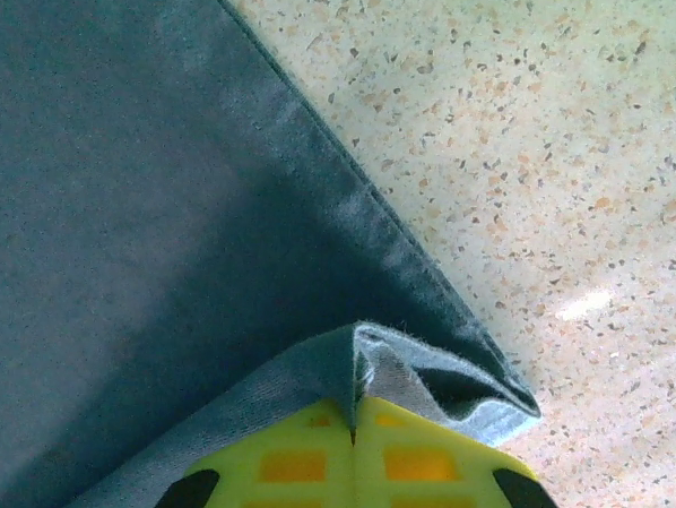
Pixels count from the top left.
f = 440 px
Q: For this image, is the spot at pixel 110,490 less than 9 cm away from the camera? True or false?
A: False.
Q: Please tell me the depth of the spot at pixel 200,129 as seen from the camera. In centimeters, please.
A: 14 cm or so.
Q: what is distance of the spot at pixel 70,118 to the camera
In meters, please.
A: About 0.15 m from the camera.
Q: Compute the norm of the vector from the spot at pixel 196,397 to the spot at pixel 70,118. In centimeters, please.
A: My estimate is 11 cm.
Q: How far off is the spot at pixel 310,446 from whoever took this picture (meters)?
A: Close to 0.07 m.
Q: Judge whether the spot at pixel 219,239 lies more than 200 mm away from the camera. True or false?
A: False.
